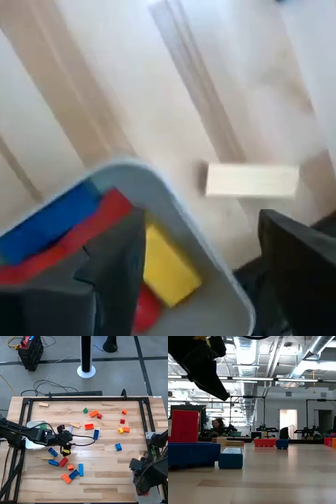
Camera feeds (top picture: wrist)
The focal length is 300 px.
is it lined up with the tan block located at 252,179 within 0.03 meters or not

no

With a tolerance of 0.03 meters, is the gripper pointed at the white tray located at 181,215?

no

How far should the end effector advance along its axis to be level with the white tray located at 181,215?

about 0.118 meters

